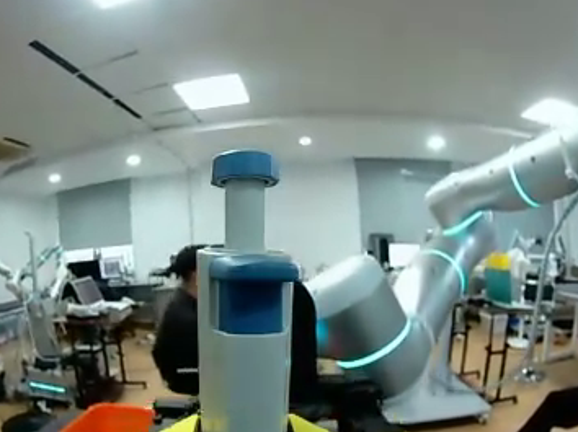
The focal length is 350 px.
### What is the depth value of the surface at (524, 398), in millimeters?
1918 millimeters

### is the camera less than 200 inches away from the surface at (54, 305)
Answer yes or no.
yes

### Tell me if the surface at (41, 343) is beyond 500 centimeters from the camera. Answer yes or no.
no

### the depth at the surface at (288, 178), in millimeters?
5419 millimeters

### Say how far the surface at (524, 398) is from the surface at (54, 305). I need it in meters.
3.979 meters

